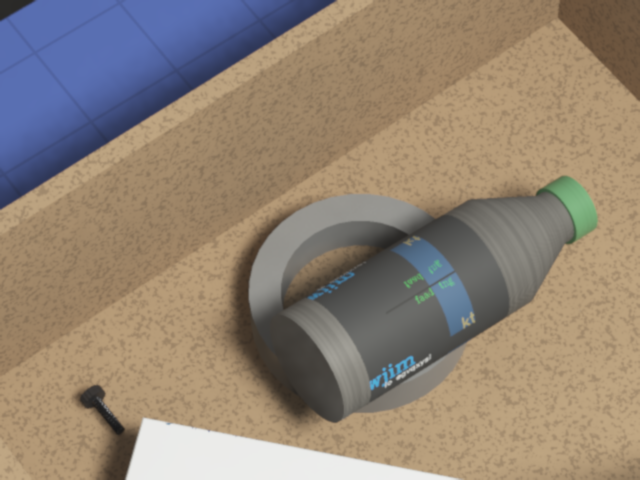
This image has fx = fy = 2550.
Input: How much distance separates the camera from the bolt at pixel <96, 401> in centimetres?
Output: 119.7 cm.
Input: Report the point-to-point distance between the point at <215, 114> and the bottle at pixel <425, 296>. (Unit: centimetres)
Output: 12.7 cm.
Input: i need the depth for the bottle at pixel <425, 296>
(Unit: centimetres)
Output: 113.9 cm.
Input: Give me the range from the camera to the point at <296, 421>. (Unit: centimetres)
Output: 119.9 cm.
